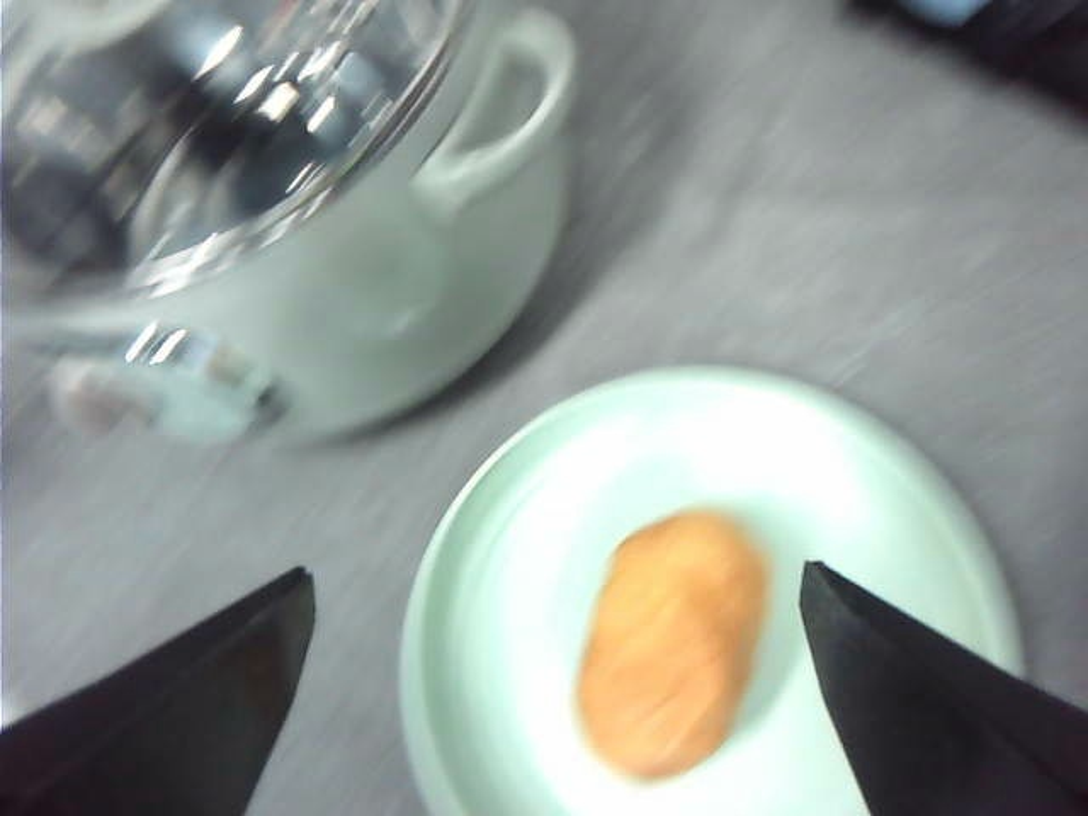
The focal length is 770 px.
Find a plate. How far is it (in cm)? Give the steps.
Location: (825, 485)
Endpoints: (413, 592), (1007, 592)
Size in pixels = 1007 − 413 = 594 px
Actual size ≈ 21.0 cm
Depth = focal length × actual size / size in pixels = 770 × 21.0 / 594 = 27.2 cm
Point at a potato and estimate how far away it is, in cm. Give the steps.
Location: (667, 663)
Endpoints: (639, 775), (704, 513)
Size in pixels = √((704 − 639)² + (775 − 513)²) = 270 px
Actual size ≈ 8.2 cm
Depth = focal length × actual size / size in pixels = 770 × 8.2 / 270 = 23.4 cm
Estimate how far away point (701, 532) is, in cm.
25.0
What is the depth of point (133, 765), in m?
0.078
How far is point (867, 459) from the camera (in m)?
0.277
